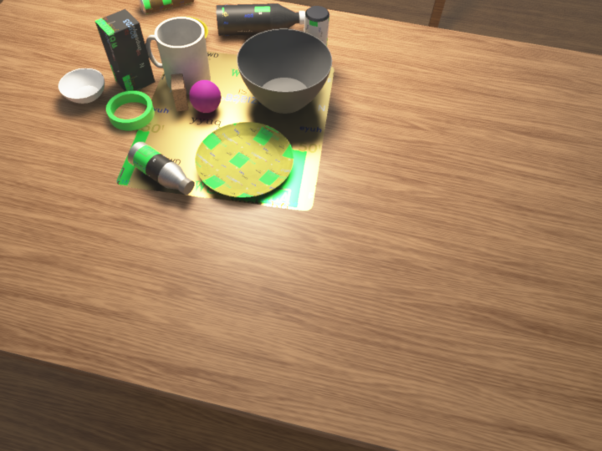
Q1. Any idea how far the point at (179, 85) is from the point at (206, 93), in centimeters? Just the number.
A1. 6

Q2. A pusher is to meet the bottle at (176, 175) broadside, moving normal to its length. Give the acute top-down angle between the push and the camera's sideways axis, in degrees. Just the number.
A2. 56

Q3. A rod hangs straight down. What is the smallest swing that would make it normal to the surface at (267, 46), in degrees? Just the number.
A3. 71

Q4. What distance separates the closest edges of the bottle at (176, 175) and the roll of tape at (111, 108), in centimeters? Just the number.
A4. 7

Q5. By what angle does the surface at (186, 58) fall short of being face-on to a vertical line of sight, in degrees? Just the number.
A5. 90

